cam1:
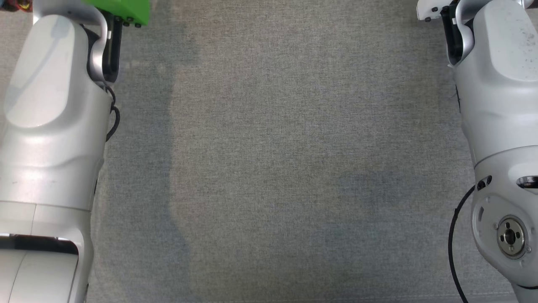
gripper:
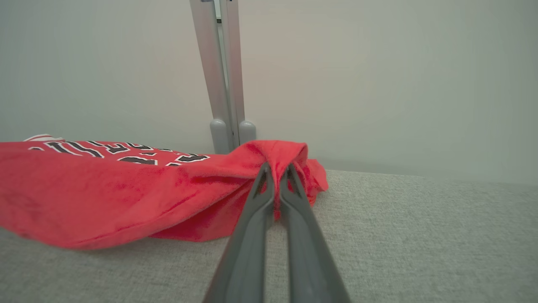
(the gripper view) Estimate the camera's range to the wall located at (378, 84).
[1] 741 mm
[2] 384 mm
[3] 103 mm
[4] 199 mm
2

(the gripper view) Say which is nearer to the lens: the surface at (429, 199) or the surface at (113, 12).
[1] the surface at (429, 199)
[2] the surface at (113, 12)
1

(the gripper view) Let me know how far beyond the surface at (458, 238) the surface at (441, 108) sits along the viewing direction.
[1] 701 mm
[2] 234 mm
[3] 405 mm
2

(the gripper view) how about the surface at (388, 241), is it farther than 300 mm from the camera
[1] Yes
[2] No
2

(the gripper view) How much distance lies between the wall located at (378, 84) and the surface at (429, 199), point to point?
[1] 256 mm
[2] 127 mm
1

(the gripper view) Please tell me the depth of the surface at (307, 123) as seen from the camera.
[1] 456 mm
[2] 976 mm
1

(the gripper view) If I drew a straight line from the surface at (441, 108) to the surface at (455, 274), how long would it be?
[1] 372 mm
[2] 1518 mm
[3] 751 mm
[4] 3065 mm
1

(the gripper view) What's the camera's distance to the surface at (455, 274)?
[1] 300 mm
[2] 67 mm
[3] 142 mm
3

